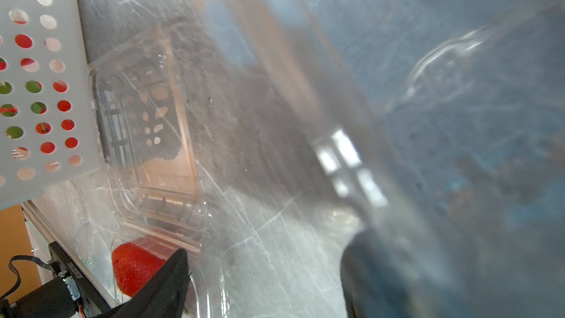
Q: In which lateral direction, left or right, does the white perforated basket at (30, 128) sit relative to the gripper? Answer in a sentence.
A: To bring the tool in line with the white perforated basket at (30, 128), nudge it left.
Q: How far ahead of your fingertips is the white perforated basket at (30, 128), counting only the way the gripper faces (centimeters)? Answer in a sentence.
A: The remaining forward travel before the fingers are even with the white perforated basket at (30, 128) is 8.3 cm.
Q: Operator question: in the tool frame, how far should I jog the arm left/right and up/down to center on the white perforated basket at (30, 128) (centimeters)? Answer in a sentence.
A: In the gripper frame, pointing the fingers straight at the white perforated basket at (30, 128) calls for a shift of 17.7 cm to the left and 2.2 cm up.
